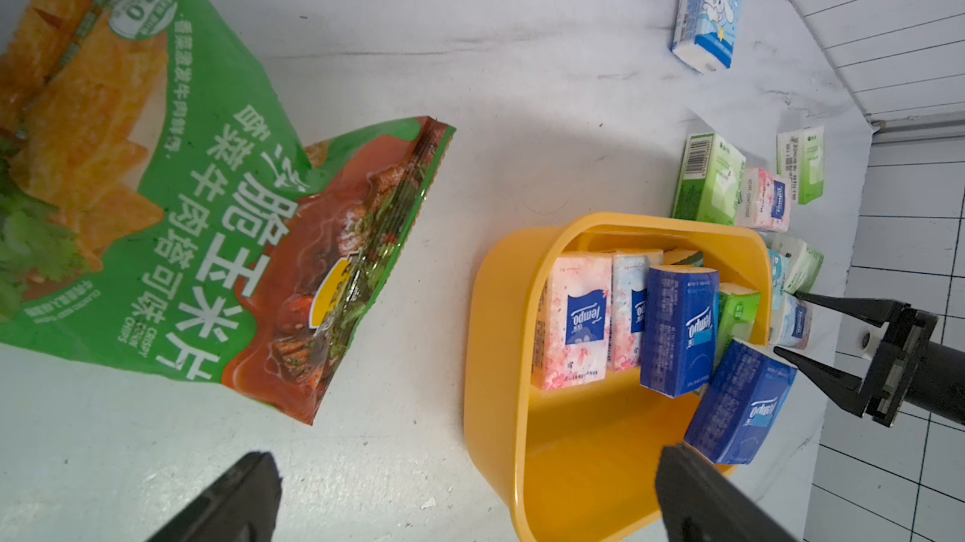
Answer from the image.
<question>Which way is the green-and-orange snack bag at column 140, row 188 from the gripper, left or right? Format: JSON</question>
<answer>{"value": "left"}</answer>
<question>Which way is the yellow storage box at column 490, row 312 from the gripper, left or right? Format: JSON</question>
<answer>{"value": "right"}</answer>
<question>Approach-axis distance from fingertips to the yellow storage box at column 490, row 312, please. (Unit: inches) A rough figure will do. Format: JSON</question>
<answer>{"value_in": 4}</answer>
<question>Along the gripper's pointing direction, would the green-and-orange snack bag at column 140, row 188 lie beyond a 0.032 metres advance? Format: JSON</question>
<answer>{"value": true}</answer>
